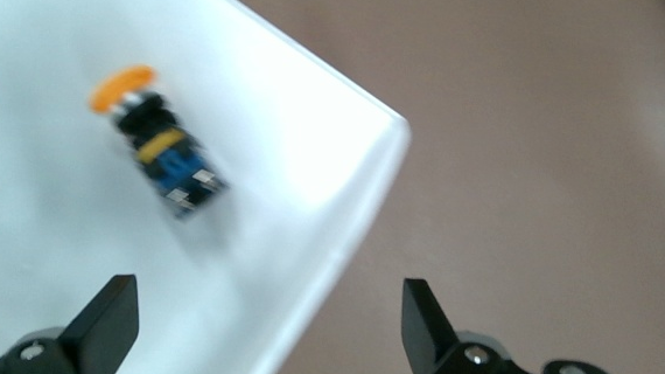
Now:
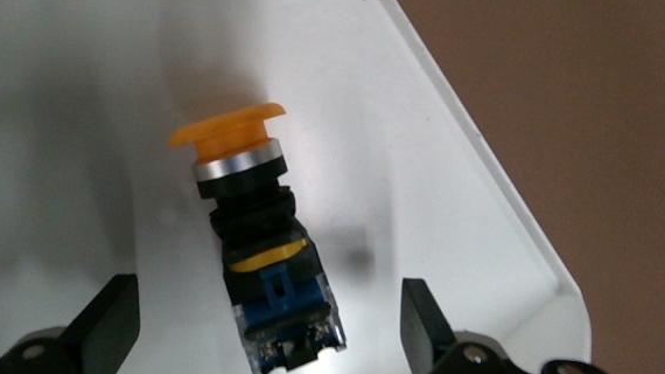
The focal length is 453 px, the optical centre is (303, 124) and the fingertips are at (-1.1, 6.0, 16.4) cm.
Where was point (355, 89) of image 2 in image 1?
[207, 45]
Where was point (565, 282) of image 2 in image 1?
[396, 119]
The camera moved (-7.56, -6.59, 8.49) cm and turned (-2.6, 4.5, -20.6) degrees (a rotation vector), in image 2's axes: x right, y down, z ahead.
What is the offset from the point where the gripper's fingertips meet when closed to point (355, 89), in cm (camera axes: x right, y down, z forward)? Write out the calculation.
Match in image 1: (207, 45)
Lens distortion: small
Without the rotation = (207, 45) rotated by (2.6, -4.5, 20.6) degrees = (208, -14)
Parallax in x = 208 - 355 = -147 px
Pixels from centre = 208 - 303 = -95 px
Depth = (focal length * move right - pixels from centre * move ahead) / parallax = (453 * (-7.56) - (-95) * 8.49) / (-147) = (-3424.68 - (-806.55)) / (-147) = -2618.13 / (-147) = 17.8 cm
Right of the camera = (x - centre x) * depth / focal length = (355 - 303) * 17.8 / 453 = 2.0 cm
Down from the camera = (y - centre y) * depth / focal length = (89 - 124) * 17.8 / 453 = -1.4 cm
From the fingertips = (right, down, depth) - fingertips = (2.0, -1.4, 17.8) - (-1.1, 6.0, 16.4) = (3.1, -7.4, 1.4) cm
Would closing now pinch that exact spot? no
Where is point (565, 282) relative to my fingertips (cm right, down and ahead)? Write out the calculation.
Match in image 1: (396, 119)
Lens distortion: small
Without the rotation = (396, 119) rotated by (2.6, -4.5, 20.6) degrees = (360, 125)
Parallax in x = 360 - 565 = -205 px
Pixels from centre = 360 - 303 = 57 px
Depth = (focal length * move right - pixels from centre * move ahead) / parallax = (453 * (-7.56) - 57 * 8.49) / (-205) = (-3424.68 - 483.93) / (-205) = -3908.61 / (-205) = 19.1 cm
Right of the camera = (x - centre x) * depth / focal length = (565 - 303) * 19.1 / 453 = 11.0 cm
Down from the camera = (y - centre y) * depth / focal length = (282 - 124) * 19.1 / 453 = 6.7 cm
From the fingertips = (right, down, depth) - fingertips = (11.0, 6.7, 19.1) - (-1.1, 6.0, 16.4) = (12.1, 0.7, 2.7) cm
Would closing now pinch that exact spot? no
